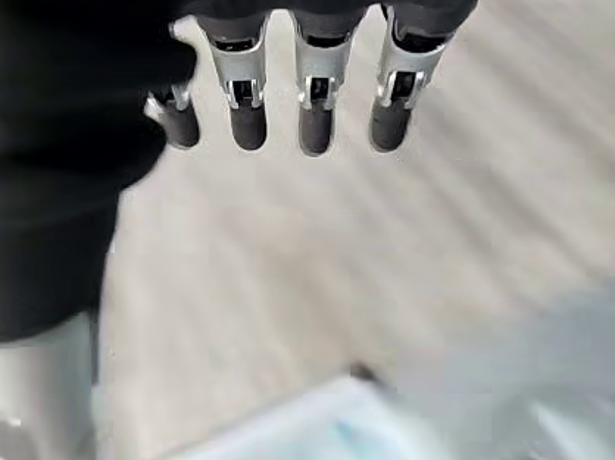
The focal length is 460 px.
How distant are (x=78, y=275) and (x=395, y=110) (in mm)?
121

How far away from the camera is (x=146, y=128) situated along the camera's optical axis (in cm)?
6.6

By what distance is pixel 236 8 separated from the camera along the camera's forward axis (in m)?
0.083

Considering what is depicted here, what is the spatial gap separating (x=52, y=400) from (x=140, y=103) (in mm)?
79

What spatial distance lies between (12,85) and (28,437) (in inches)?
3.81

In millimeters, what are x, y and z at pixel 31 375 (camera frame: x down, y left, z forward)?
(31, 58, 94)

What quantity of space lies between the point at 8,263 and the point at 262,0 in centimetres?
6.2

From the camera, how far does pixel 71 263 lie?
84 mm

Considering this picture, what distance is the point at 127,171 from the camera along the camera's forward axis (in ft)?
0.206

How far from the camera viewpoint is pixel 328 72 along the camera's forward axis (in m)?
0.156

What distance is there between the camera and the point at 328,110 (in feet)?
0.590

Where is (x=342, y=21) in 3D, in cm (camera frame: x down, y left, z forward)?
(-5.0, -0.8, 11.5)

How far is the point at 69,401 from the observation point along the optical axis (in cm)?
10.9

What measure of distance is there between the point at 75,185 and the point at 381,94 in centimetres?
12.3

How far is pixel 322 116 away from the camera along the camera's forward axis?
0.181m

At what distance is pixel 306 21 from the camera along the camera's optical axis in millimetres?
116

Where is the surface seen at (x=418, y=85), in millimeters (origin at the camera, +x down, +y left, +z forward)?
(-47, -36, 156)

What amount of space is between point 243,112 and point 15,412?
12.0cm
